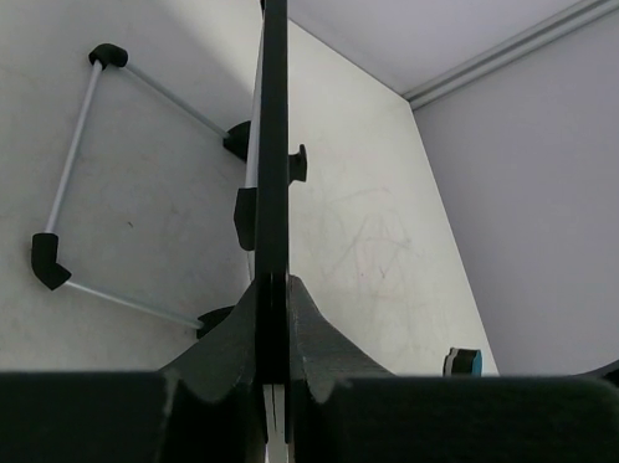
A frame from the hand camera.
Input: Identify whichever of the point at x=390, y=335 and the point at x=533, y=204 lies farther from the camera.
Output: The point at x=533, y=204.
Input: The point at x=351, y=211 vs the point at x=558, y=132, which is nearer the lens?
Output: The point at x=351, y=211.
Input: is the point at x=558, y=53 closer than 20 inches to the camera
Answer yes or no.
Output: No.
